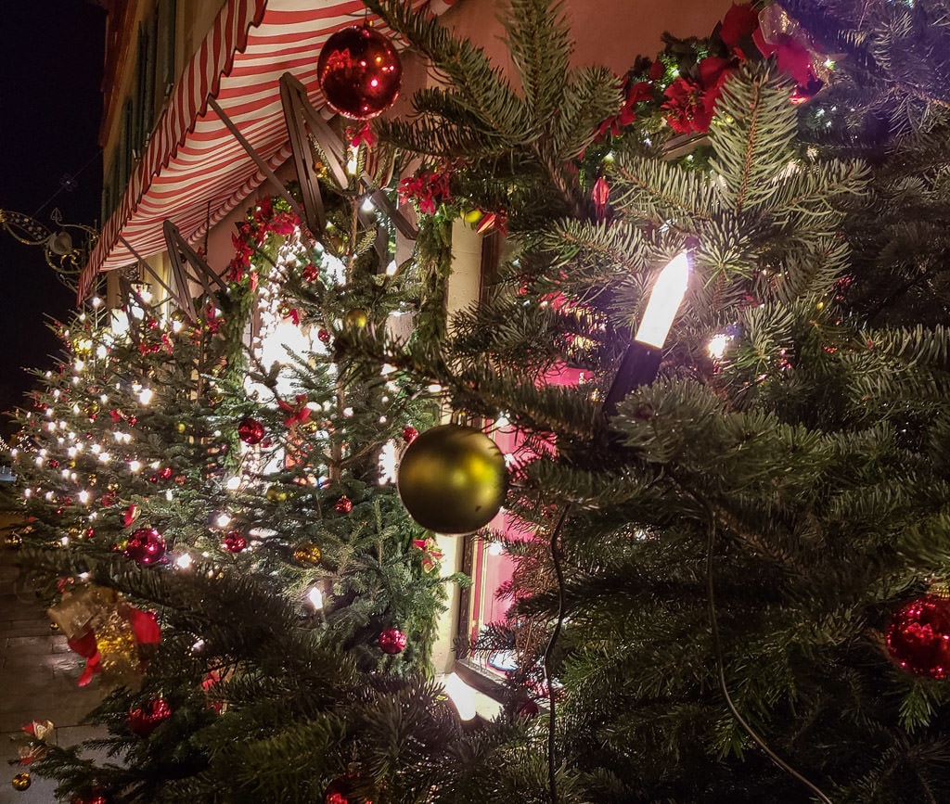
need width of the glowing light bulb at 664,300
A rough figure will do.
0.02 m
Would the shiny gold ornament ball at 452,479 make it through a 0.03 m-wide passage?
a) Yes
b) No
b
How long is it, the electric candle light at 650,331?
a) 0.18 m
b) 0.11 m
b
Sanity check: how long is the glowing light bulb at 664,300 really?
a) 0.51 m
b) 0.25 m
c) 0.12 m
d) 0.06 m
d
